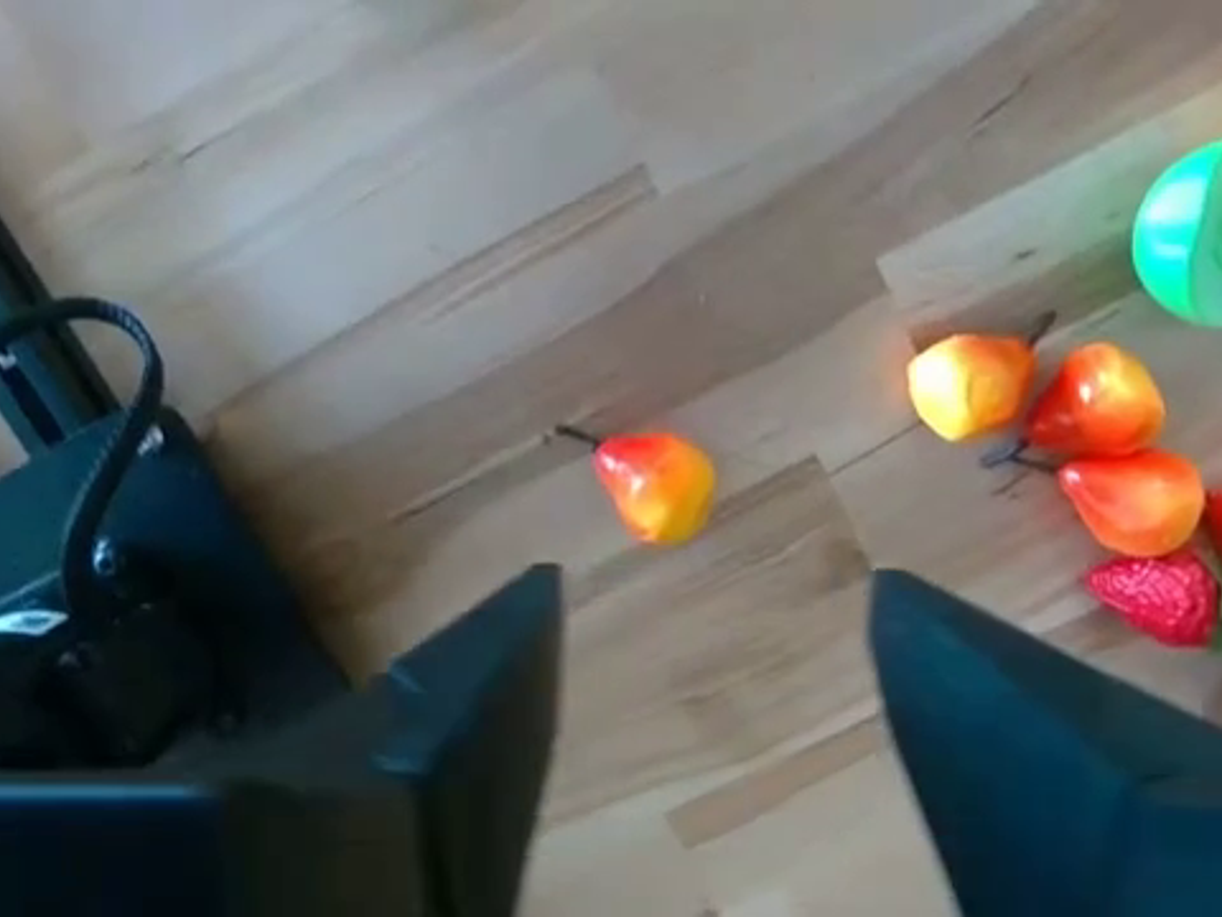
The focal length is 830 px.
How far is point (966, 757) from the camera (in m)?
0.078
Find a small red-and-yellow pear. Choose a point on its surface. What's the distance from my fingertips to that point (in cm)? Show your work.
Where the fingertips would meet: at (712, 610), depth ≈ 11.0 cm
Small red-and-yellow pear: at (655, 485), depth ≈ 22.9 cm
Forward = object depth − fingertip depth = 22.9 − 11.0 = 11.9 cm
Right of the fingertips ≈ -0.5 cm
Down from the fingertips ≈ -1.4 cm
Distance = √(forward² + right² + down²) = √(11.9² + (-0.5)² + (-1.4)²) = 12.0 cm
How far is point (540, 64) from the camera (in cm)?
23.1
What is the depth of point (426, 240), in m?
0.241
